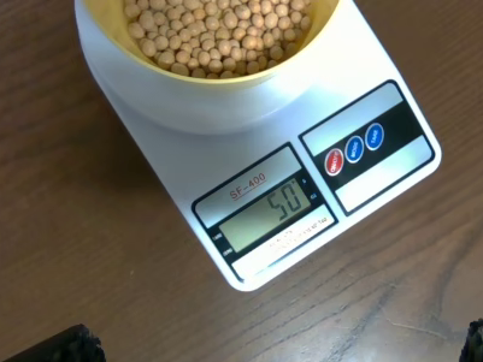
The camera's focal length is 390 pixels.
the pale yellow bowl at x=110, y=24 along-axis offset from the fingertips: 115 millimetres
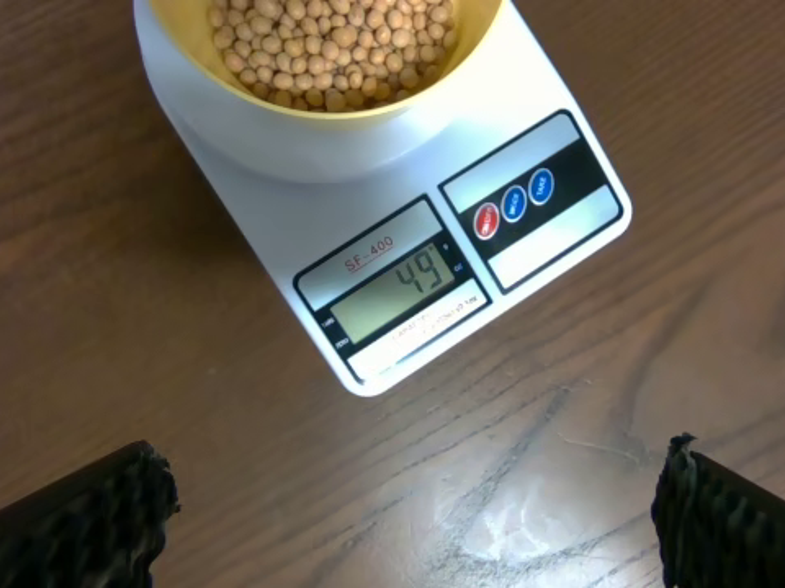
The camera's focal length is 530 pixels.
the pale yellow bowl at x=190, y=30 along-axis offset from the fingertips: 124 millimetres
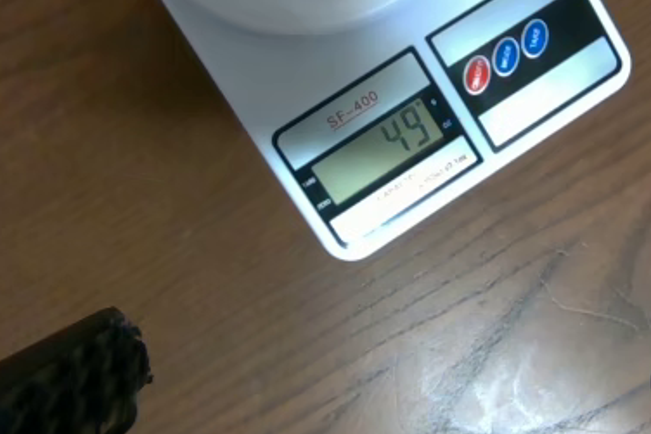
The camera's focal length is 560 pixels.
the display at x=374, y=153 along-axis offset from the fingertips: 131 millimetres
